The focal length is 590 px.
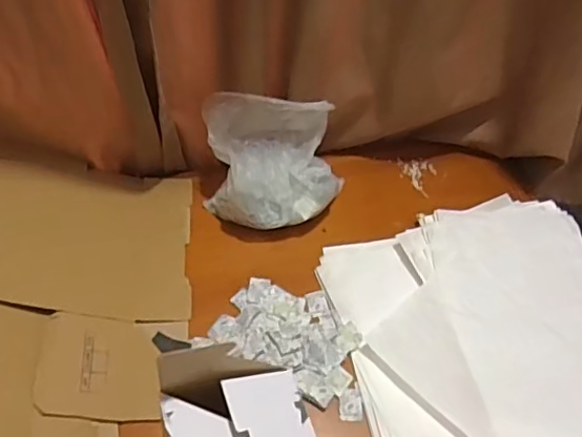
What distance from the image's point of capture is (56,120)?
834 mm

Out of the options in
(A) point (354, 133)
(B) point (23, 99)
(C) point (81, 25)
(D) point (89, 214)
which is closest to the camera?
(C) point (81, 25)

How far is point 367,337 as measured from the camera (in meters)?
0.804

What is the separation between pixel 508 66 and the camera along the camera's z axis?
2.976 feet

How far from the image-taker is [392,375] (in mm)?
775

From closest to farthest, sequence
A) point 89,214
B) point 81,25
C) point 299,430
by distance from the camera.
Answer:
point 299,430 < point 81,25 < point 89,214

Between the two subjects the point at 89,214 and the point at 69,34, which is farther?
the point at 89,214

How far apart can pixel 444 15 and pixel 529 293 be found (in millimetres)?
412

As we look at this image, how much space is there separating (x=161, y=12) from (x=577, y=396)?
28.61 inches

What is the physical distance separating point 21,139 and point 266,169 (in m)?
0.374

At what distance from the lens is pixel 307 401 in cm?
75.3

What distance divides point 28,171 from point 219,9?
0.380 metres

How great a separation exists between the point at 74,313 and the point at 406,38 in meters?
0.596

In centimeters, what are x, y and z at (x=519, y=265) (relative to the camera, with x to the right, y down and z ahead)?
(33.7, 6.9, 88.7)

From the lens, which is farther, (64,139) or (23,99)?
(64,139)

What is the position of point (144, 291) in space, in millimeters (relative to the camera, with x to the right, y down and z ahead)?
(-211, 105, 834)

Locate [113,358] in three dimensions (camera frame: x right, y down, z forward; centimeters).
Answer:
(-23.4, 18.5, 76.7)

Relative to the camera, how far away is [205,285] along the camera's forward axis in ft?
2.819

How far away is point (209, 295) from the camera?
0.849 meters

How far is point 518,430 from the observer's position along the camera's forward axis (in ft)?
2.379

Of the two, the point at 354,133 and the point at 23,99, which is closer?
the point at 23,99

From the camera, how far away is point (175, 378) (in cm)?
61.9

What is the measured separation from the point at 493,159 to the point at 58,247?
0.732 metres
